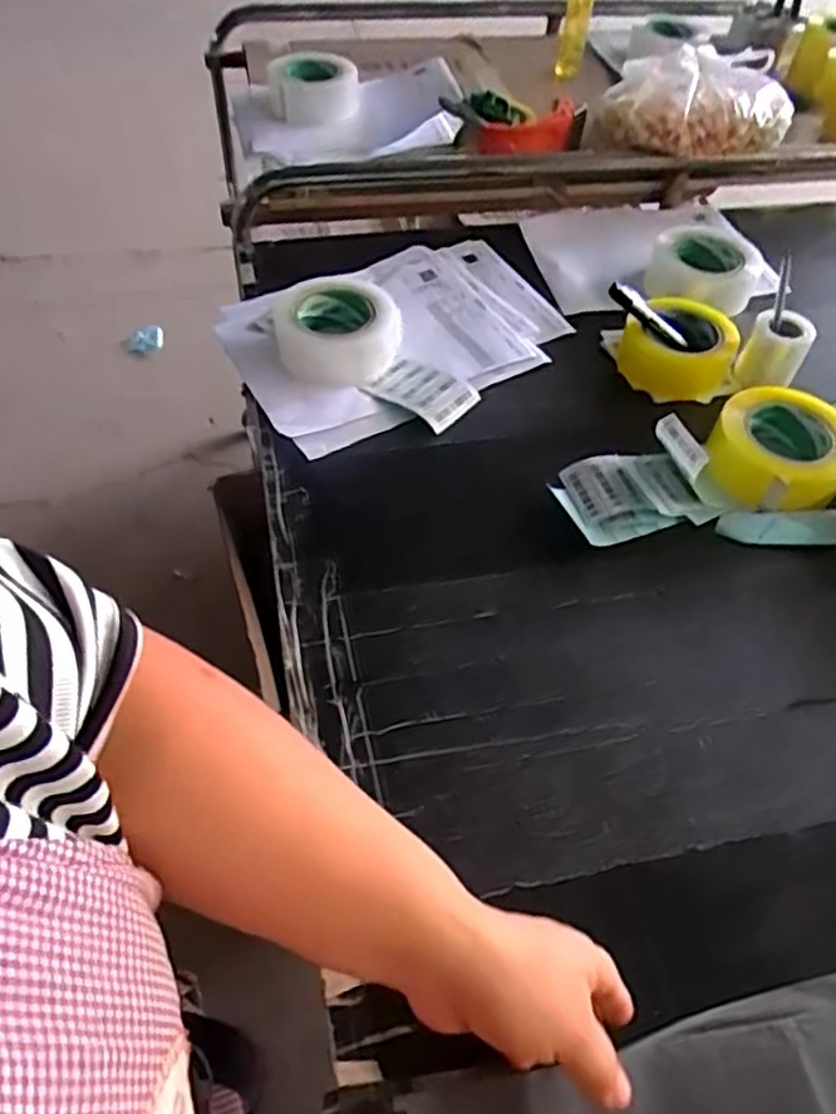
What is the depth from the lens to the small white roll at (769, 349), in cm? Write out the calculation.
Edges: (785, 309), (749, 388)
Actual size across the view ~ 9.0 cm
Size in pixels = sqrt((785 - 749)**2 + (388 - 309)**2) = 87 px
Focal length ~ 750 px
Depth = focal length * actual size / size in pixels = 750 * 9.0 / 87 = 77.6 cm
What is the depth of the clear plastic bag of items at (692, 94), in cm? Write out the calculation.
Edges: (600, 96), (790, 126)
Actual size across the view ~ 24.3 cm
Size in pixels = sqrt((790 - 600)**2 + (126 - 96)**2) = 192 px
Depth = focal length * actual size / size in pixels = 750 * 24.3 / 192 = 94.9 cm
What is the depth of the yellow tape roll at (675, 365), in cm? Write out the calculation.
Edges: (616, 348), (739, 348)
Actual size across the view ~ 13.0 cm
Size in pixels = 739 - 616 = 123 px
Depth = focal length * actual size / size in pixels = 750 * 13.0 / 123 = 79.3 cm
